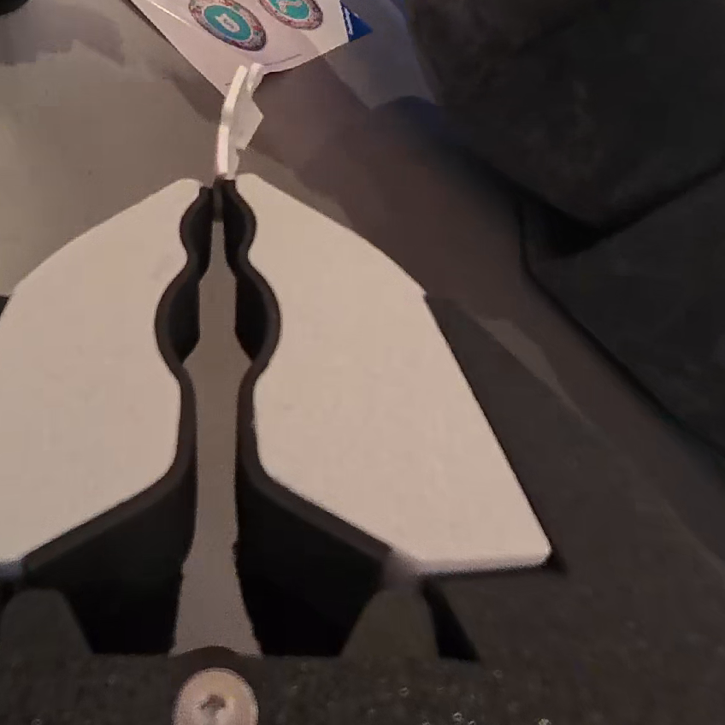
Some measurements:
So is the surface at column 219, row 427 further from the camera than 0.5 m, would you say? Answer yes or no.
No.
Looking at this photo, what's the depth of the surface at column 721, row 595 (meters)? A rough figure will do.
Roughly 0.07 m from the viewpoint.
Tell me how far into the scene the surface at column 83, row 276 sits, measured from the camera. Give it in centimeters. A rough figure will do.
About 9 cm.
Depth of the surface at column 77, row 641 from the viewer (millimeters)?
Its depth is about 58 mm.
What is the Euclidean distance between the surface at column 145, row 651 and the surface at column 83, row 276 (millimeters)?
~135 mm
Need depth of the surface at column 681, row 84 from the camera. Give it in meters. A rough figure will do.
Maybe 0.29 m.
